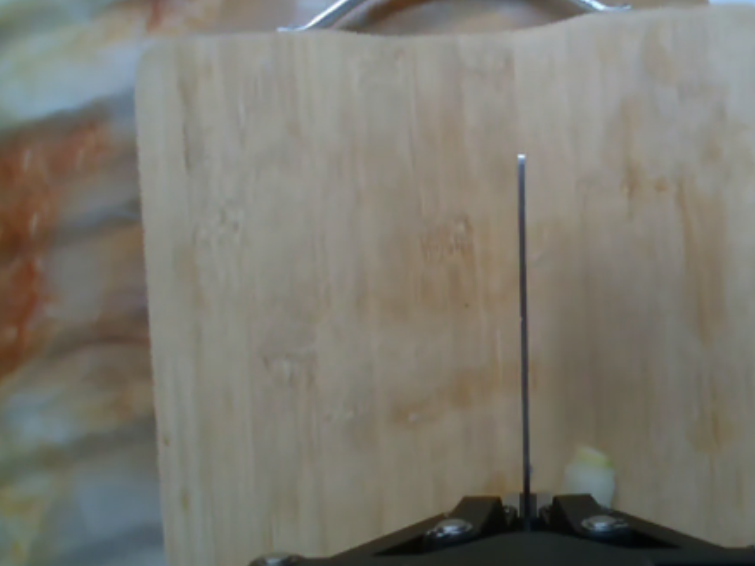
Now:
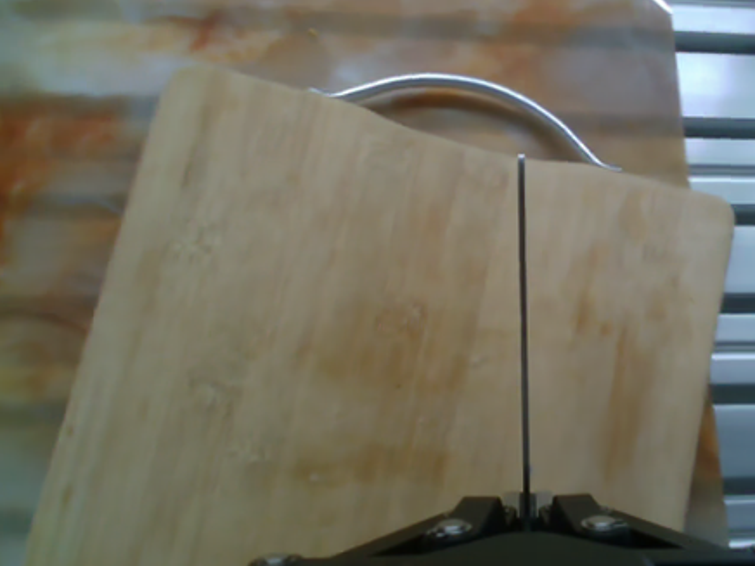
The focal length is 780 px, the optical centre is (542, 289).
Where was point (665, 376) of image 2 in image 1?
[737, 216]
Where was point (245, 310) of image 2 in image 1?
[291, 276]
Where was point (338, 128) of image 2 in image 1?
[320, 61]
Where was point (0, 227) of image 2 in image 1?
[33, 267]
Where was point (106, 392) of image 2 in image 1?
[188, 394]
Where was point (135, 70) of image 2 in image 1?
[102, 67]
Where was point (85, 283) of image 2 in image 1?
[133, 295]
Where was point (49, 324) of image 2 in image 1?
[113, 345]
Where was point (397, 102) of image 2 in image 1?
[372, 13]
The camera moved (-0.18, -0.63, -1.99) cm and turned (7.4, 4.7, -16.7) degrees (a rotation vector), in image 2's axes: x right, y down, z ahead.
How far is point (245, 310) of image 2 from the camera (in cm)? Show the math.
Match in image 1: (291, 276)
Lens distortion: small
Without the rotation = (291, 276) rotated by (-7.4, -4.7, 16.7) degrees = (219, 293)
Disparity in x = 219 - 245 = -26 px
Pixels from centre = 219 - 542 = -323 px
Depth = (focal length * move right - pixels from centre * move ahead) / disparity = (780 * (-0.18) - (-323) * (-1.99)) / (-26) = (-140.4 - 642.77) / (-26) = -783.17 / (-26) = 30.1 cm
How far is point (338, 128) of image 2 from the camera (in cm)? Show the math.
Match in image 1: (320, 61)
Lens distortion: small
Without the rotation = (320, 61) rotated by (-7.4, -4.7, 16.7) degrees = (319, 100)
Disparity in y = 100 - 128 = -28 px
Pixels from centre = 100 - 289 = -189 px
Depth = (focal length * move down - pixels from centre * move ahead) / disparity = (780 * (-0.63) - (-189) * (-1.99)) / (-28) = (-491.4 - 376.11) / (-28) = -867.51 / (-28) = 31.0 cm
